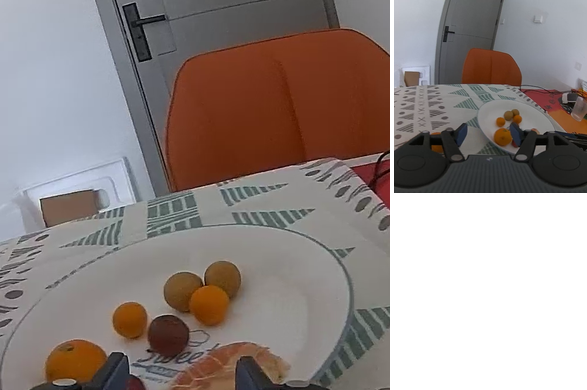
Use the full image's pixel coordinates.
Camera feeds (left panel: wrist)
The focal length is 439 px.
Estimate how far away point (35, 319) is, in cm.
27.8
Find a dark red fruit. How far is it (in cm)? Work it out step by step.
Location: (168, 336)
Edge pixels: (166, 356), (170, 315)
Size in pixels = √((170 − 166)² + (356 − 315)²) = 41 px
Real size ≈ 2.4 cm
Depth = focal length × real size ÷ size in pixels = 439 × 2.4 ÷ 41 = 25.7 cm
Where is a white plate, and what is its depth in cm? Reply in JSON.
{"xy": [308, 277], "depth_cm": 24.9}
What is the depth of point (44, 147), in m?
1.663
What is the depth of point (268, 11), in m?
1.426
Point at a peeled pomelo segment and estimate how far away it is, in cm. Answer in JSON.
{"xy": [215, 389], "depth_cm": 20.3}
